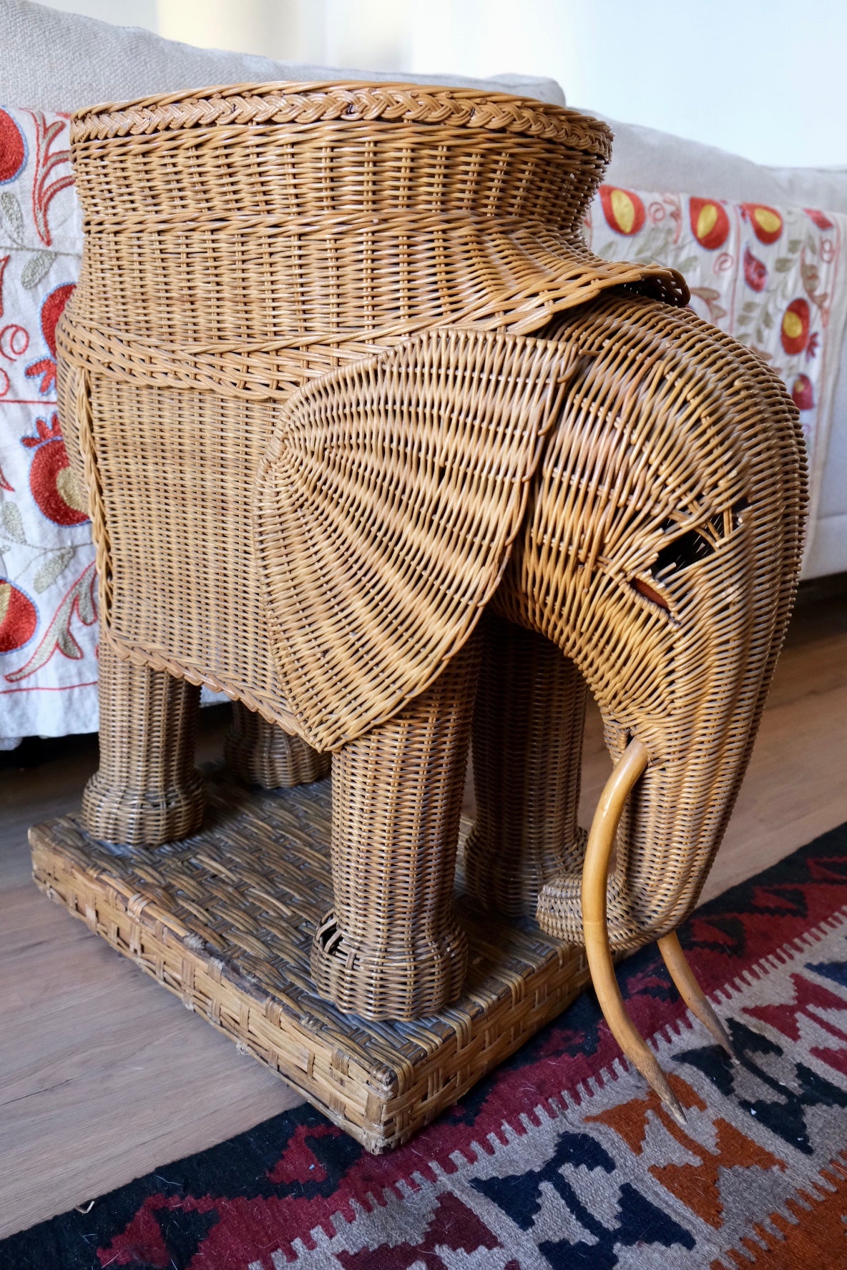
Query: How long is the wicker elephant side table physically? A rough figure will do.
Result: 61 cm
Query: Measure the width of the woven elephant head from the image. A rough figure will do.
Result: 31 cm
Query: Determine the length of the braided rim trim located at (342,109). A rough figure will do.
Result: 30 cm
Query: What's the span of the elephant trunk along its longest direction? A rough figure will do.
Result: 34 cm
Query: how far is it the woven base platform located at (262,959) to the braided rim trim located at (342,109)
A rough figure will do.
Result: 55 cm
